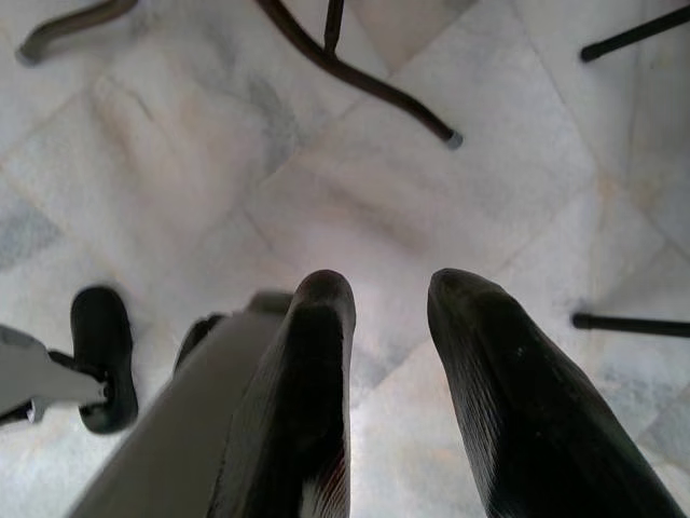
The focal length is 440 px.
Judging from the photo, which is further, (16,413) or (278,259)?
(278,259)

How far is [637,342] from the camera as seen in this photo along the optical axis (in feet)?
2.178

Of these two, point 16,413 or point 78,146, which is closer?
point 16,413

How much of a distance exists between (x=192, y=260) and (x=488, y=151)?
1.558 feet

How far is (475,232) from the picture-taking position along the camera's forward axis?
65.7 centimetres

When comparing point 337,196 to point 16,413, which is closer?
point 16,413

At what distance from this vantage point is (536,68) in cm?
68.3

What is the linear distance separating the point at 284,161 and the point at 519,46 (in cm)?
41.5

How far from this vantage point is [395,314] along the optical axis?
0.640 metres

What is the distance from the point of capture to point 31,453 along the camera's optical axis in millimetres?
590

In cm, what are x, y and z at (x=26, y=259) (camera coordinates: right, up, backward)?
(-45.5, -0.6, -60.8)

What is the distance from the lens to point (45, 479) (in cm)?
58.9

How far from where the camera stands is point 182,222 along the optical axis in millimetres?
627

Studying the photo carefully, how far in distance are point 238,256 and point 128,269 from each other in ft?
0.515

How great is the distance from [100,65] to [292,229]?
0.373 metres

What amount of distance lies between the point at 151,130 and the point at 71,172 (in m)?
0.128

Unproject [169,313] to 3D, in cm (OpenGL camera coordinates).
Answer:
(-25.4, -8.3, -61.7)

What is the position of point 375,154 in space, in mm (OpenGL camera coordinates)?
(43, 151, -653)

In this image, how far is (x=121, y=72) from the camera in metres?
0.634

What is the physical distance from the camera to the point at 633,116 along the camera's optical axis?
69.4 cm

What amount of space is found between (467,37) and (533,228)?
31.6 centimetres
